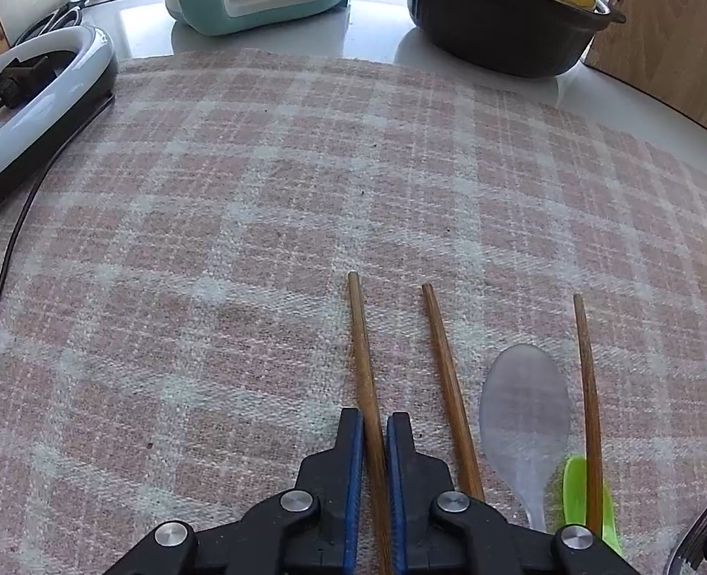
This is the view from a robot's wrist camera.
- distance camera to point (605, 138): 0.230 m.
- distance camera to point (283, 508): 0.073 m.
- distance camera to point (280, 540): 0.064 m.
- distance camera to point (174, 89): 0.213 m.
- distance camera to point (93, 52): 0.194 m.
